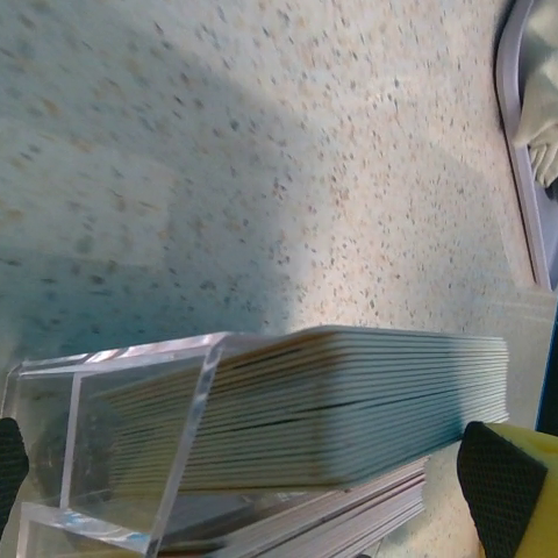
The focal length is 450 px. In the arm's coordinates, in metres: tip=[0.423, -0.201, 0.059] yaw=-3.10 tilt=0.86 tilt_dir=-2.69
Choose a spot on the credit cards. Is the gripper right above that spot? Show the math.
Credit cards: pixel (363, 394)
Spot straight below the gripper: (114, 381)
Error right in the picture: about 0.000 m
Error up in the picture: about 0.019 m (as if seen from straight overhead; perspective puts the point's pixel below the landing spot)
Picture right, in the arm's axes = (cos(yaw), sin(yaw)) = (cos(-3.10), sin(-3.10)) = (-0.999, -0.042)
Picture up, in the arm's axes = (-sin(yaw), cos(yaw)) = (0.042, -0.999)
Move = error right * picture right + error up * picture up = 0.000 * (-0.999, -0.042) + 0.019 * (0.042, -0.999) = (0.001, -0.019) m
Target = tip + move = (0.423, -0.201) + (0.001, -0.019) = (0.424, -0.220) m
Distance to move = sqrt(0.001^2 + (-0.019)^2) = 0.019 m
Lined up (within 0.02 m)? 0.019 < 0.02, so yes
